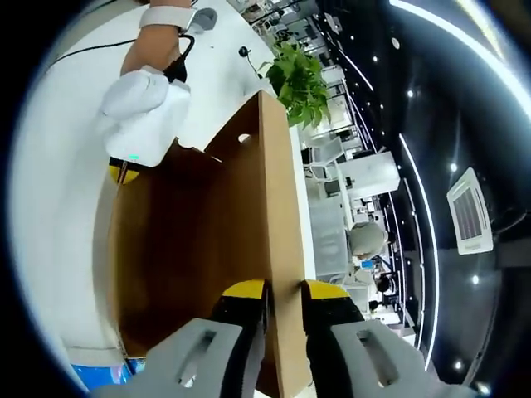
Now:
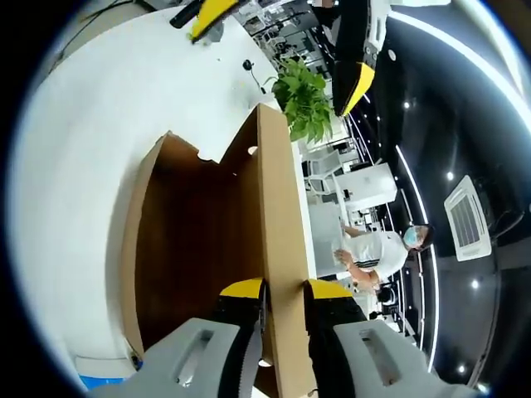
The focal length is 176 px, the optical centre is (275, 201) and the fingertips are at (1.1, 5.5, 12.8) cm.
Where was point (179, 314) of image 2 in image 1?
[166, 308]
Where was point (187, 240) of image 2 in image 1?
[172, 230]
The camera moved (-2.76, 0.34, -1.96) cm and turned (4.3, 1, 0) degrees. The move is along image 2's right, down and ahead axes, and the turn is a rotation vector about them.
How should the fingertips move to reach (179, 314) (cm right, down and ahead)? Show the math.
Same point in image 1: (166, 308)
Lens distortion: too large to triangulate
Estimated depth ≈ 20.9 cm
Right of the camera ≈ -15.6 cm
Down from the camera ≈ 18.3 cm
From the fingertips = (right, down, depth) - fingertips = (-15.6, 18.3, 20.9) - (1.1, 5.5, 12.8) = (-16.7, 12.8, 8.1) cm
Between the fingers? no
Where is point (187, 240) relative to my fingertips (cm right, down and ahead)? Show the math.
Same point in image 1: (172, 230)
Lens distortion: too large to triangulate
Estimated depth ≈ 27.2 cm
Right of the camera ≈ -15.2 cm
Down from the camera ≈ 6.8 cm
From the fingertips = (right, down, depth) - fingertips = (-15.2, 6.8, 27.2) - (1.1, 5.5, 12.8) = (-16.3, 1.3, 14.4) cm
Between the fingers? no
